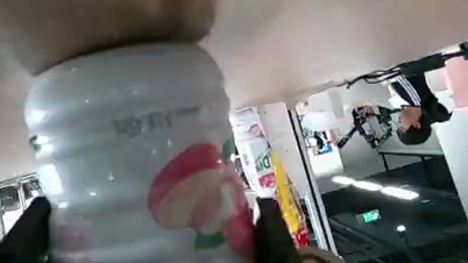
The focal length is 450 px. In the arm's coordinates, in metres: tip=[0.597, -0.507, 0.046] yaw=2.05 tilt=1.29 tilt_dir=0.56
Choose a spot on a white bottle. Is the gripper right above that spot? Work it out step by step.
White bottle: pixel (151, 241)
Where the gripper would land: (120, 70)
Error right in the picture ≈ 0.002 m
Error up in the picture ≈ 0.040 m, after correcting for the viewing angle (in raw pixels, the point is below the landing spot)
Picture right, in the arm's axes = (cos(yaw), sin(yaw)) = (cos(2.05), sin(2.05)) = (-0.461, 0.887)
Picture up, in the arm's axes = (-sin(yaw), cos(yaw)) = (-0.887, -0.461)
Move = error right * picture right + error up * picture up = 0.002 * (-0.461, 0.887) + 0.040 * (-0.887, -0.461) = (-0.036, -0.017) m
New position = tip + move = (0.597, -0.507) + (-0.036, -0.017) = (0.561, -0.524) m
Distance to move = sqrt((-0.036)^2 + (-0.017)^2) = 0.040 m
Lined up (within 0.02 m)? 0.040 >= 0.02, so no
